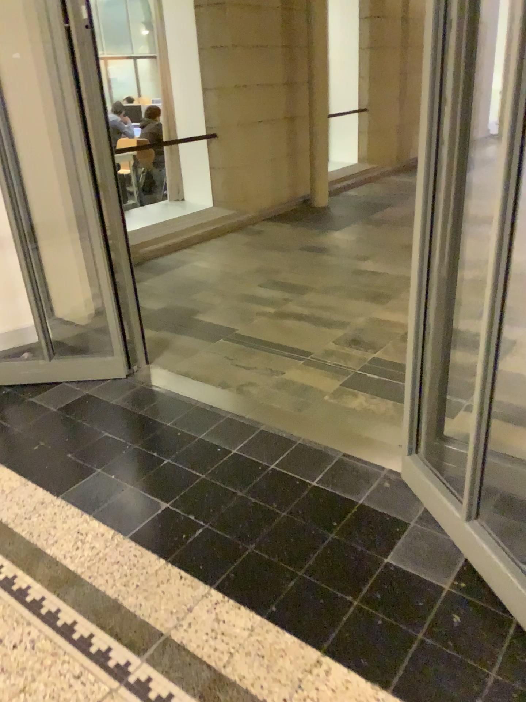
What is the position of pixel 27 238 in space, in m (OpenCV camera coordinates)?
(-1.21, -0.54, 2.98)

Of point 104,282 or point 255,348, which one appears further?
point 255,348

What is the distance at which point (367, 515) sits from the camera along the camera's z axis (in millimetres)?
2064

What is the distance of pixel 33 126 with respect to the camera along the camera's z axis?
3.47 meters

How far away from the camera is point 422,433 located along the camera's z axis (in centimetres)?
229

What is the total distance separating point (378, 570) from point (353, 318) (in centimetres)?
210

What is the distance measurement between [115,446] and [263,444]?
66 centimetres

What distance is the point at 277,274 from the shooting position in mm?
4672

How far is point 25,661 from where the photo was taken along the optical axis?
1.62 meters

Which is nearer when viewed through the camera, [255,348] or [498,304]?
[498,304]

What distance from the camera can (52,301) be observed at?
3.79 meters

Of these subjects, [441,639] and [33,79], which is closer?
[441,639]

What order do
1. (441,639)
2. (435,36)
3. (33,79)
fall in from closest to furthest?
1. (441,639)
2. (435,36)
3. (33,79)

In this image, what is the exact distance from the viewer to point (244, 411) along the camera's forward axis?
9.10 ft

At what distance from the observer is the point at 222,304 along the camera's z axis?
4129 mm

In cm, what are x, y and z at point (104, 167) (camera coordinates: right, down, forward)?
(-77, -86, 283)

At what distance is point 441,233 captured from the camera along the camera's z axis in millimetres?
1903

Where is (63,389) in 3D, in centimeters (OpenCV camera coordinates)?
(-106, 25, 308)

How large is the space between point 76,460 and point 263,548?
98cm

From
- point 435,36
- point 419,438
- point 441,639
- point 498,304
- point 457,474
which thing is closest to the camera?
point 498,304

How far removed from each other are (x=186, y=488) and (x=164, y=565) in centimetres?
40

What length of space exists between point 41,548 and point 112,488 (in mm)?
364

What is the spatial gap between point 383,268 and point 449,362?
9.25ft
